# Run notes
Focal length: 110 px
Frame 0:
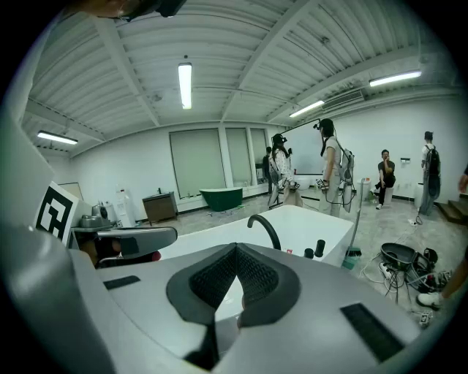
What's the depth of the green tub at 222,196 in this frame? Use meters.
4.00 m
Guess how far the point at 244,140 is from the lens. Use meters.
5.15 m
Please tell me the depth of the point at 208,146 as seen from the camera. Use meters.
4.61 m
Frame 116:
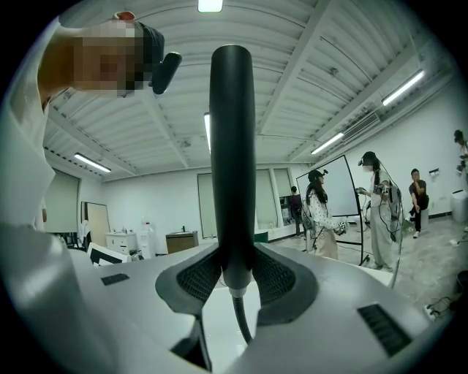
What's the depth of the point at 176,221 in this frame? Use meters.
4.16 m
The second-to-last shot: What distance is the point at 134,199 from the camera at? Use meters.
3.59 m
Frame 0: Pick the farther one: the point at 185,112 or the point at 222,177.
The point at 222,177
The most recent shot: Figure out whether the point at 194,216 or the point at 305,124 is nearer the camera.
The point at 305,124
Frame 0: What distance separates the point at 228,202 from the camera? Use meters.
4.17 m
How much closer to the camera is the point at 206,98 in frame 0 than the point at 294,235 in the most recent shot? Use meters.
1.58 m
